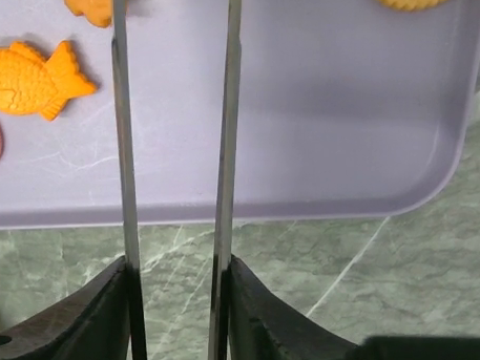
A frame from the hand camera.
<question>Hooking the tray @ x=357, y=86 and towing it leftward across the picture would take it which way, away from the centre or toward the centre?
[A] away from the centre
[B] toward the centre</question>
<answer>[B]</answer>
<question>Facing the same way as the lens, would the orange fish cookie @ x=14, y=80 be off to your left or right?
[A] right
[B] left</question>
<answer>[B]</answer>
<question>Moving sideways, through which edge could the orange fish cookie leave the frame after the shorter trip: left or right?
[A] right
[B] left</question>
<answer>[B]</answer>
